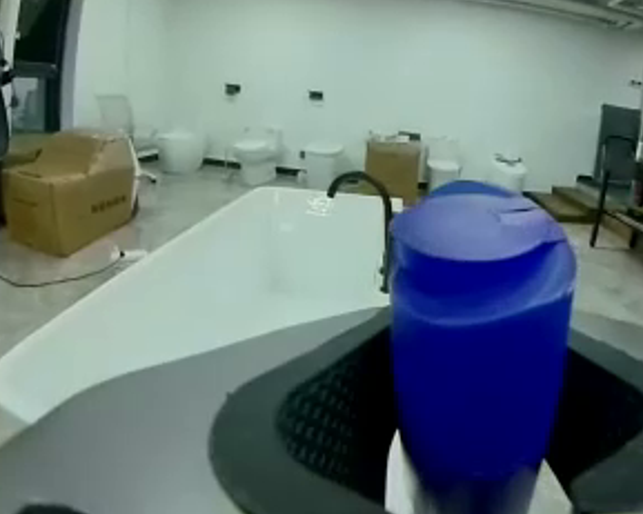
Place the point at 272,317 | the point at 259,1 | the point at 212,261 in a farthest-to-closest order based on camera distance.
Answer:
the point at 259,1, the point at 272,317, the point at 212,261

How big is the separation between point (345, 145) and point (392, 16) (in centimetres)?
167.7

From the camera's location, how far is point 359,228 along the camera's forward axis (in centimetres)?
165.0

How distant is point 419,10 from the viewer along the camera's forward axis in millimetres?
3091

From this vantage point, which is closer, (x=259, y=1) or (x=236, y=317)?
(x=236, y=317)

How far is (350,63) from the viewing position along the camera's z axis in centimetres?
357.0

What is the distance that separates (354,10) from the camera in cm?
330.7

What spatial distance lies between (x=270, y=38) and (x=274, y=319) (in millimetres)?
3611

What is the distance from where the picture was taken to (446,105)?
3.46 m

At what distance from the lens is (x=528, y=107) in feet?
10.44

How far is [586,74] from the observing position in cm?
277.2

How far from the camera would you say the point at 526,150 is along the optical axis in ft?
11.16

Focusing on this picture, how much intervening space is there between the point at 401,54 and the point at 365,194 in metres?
1.75

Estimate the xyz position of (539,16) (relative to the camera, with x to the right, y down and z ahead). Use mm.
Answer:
(2434, -2804, 2671)

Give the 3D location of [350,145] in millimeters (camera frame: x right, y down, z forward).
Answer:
(299, -1310, 3941)

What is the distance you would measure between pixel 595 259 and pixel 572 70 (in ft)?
8.56

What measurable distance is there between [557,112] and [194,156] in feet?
14.82

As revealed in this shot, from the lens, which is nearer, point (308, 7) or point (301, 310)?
point (301, 310)

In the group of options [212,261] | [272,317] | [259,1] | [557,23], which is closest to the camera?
[212,261]

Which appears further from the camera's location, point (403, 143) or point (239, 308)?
point (403, 143)

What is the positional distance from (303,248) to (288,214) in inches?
7.04

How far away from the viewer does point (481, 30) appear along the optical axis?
296.9 centimetres

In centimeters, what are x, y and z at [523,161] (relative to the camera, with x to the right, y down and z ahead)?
(242.3, -108.2, 346.6)
